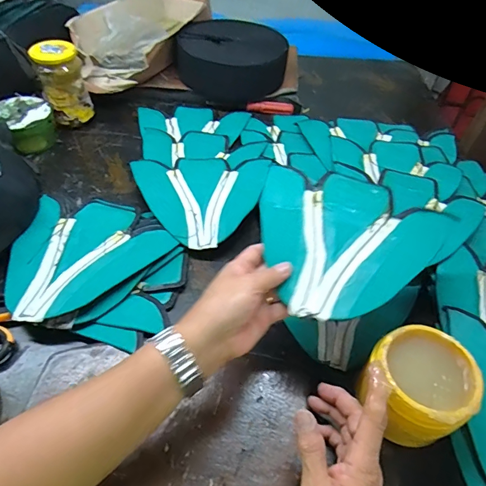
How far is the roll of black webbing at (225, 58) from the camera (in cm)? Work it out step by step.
Edge pixels: (175, 63), (286, 63)
True size ≈ 22.3 cm
Size in the image = 286 - 175 = 111 px
Focal length ≈ 390 px
Depth = focal length * true size / size in the image = 390 * 22.3 / 111 = 78.4 cm
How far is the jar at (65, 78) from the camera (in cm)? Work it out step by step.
Edge pixels: (47, 39), (80, 126)
True size ≈ 16.1 cm
Size in the image = sqrt((80 - 47)^2 + (126 - 39)^2) = 93 px
Depth = focal length * true size / size in the image = 390 * 16.1 / 93 = 67.5 cm
